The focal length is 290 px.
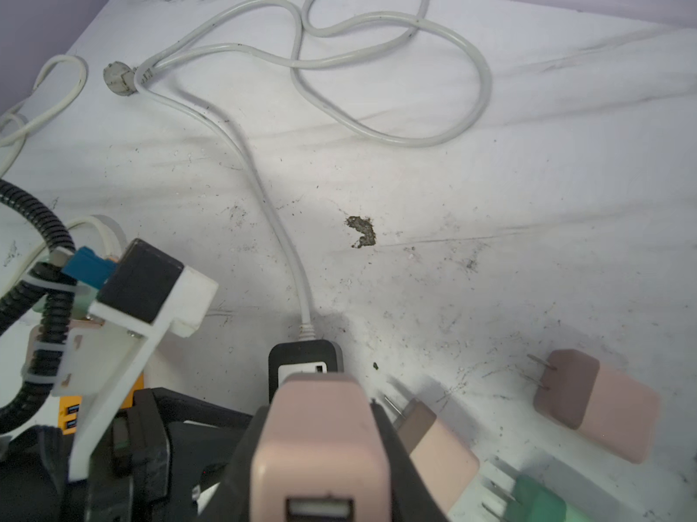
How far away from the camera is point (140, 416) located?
138mm

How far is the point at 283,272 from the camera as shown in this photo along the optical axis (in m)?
0.25

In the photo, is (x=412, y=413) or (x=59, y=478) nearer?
(x=59, y=478)

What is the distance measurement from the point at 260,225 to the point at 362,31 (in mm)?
235

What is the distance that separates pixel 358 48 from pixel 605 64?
0.729 ft

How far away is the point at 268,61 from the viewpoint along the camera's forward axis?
0.33 meters

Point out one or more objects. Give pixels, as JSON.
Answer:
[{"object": "pink plug", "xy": [318, 433]}]

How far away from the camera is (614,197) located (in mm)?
245

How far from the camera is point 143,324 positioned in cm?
12.5

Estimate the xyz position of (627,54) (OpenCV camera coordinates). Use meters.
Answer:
(0.239, -0.168, 0.279)

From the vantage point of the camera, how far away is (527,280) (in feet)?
0.77

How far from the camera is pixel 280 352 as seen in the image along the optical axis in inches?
8.07

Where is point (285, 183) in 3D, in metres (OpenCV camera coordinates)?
(-0.062, -0.071, 0.280)

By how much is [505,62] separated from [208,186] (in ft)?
1.01

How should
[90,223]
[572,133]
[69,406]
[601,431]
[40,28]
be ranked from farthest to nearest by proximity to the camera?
[40,28] → [90,223] → [572,133] → [69,406] → [601,431]

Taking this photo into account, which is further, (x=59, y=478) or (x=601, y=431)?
(x=601, y=431)

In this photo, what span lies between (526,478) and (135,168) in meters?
0.43

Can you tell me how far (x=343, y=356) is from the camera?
23.0 centimetres
